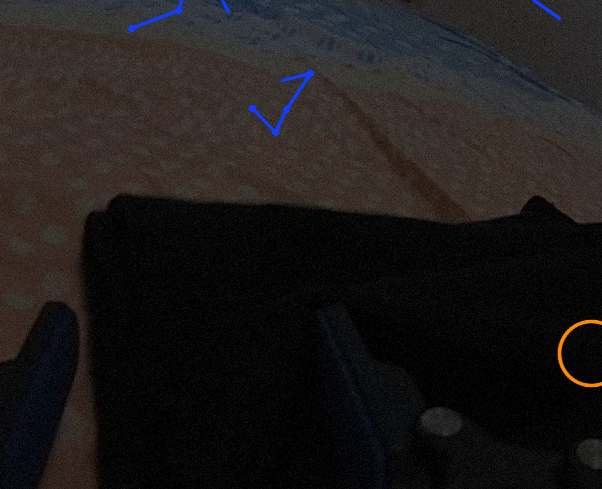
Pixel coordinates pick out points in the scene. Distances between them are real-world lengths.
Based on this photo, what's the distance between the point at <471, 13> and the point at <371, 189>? 219.4 cm.
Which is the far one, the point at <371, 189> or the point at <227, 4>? The point at <227, 4>.
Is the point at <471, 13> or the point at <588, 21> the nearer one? The point at <588, 21>.
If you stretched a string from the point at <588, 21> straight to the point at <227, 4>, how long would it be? 173.8 cm.
